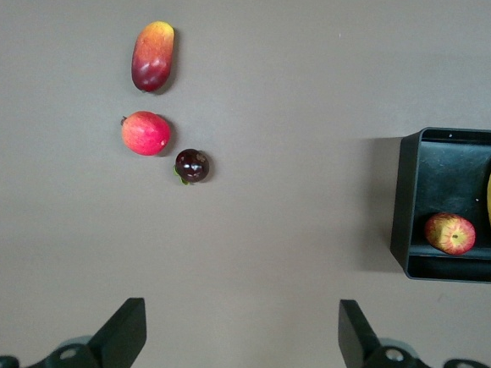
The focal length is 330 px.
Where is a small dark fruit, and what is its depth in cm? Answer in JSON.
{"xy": [190, 167], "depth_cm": 57.0}
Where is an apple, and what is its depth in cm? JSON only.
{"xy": [450, 233], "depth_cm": 54.8}
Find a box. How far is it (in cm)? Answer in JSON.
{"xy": [447, 163], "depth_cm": 59.7}
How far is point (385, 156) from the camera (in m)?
0.601
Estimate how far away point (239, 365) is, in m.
0.668
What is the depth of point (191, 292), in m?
0.654
